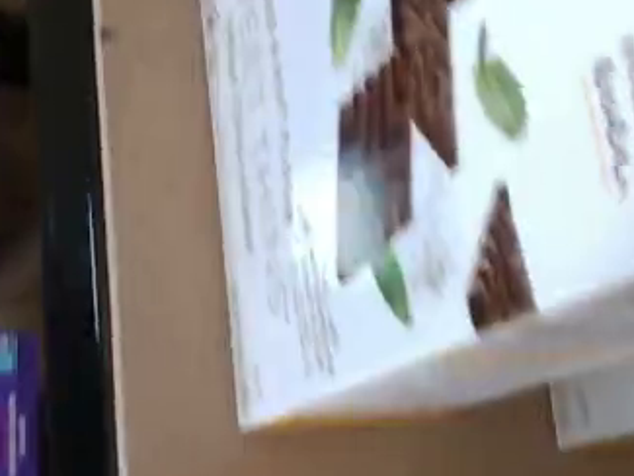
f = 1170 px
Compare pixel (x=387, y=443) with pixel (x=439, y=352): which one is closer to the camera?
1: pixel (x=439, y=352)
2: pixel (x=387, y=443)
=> 1
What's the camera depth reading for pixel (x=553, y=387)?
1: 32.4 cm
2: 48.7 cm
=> 1
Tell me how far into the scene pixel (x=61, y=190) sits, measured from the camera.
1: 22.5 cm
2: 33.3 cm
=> 2
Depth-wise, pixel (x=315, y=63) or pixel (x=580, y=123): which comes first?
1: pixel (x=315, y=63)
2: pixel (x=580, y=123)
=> 2
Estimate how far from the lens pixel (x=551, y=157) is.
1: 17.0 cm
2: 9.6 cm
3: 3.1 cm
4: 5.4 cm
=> 1
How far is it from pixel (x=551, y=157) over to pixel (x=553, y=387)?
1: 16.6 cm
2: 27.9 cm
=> 1
